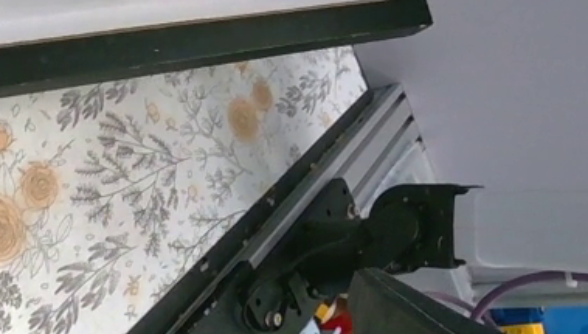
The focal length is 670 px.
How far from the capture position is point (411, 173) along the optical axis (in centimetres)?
82.7

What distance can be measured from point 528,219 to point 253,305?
0.674 ft

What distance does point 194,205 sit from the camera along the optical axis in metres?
0.504

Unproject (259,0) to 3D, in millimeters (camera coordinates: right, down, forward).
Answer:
(-22, -97, 398)

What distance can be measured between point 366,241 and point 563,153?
377 mm

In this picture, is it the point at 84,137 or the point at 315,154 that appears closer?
the point at 84,137

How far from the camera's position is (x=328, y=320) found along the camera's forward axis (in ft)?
2.040

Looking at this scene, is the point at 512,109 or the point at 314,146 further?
the point at 512,109

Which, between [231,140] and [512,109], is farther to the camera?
[512,109]

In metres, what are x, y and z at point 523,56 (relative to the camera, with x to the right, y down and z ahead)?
(0.242, -0.118, 0.782)

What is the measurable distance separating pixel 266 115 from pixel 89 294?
255 mm

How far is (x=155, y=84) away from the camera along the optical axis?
1.614 ft

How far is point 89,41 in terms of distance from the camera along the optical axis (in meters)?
0.330

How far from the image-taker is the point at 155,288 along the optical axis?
45.5cm

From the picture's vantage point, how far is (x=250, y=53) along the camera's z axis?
0.386m

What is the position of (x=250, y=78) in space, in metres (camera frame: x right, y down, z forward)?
(-0.040, -0.078, 0.595)

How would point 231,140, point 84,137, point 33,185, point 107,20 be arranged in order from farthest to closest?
point 231,140
point 84,137
point 33,185
point 107,20

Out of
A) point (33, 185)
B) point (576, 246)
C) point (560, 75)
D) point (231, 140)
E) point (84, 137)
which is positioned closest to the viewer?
point (33, 185)

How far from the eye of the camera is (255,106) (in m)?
0.593

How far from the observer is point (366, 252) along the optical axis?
53.7cm

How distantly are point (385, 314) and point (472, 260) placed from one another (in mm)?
389

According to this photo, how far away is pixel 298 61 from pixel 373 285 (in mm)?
541

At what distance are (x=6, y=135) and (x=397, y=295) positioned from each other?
1.035ft
